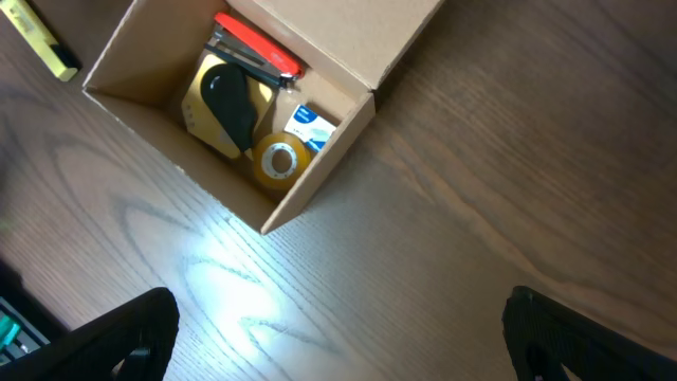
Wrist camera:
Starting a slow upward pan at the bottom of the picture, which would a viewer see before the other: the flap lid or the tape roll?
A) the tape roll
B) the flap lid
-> A
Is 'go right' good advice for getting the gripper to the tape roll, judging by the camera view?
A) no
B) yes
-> A
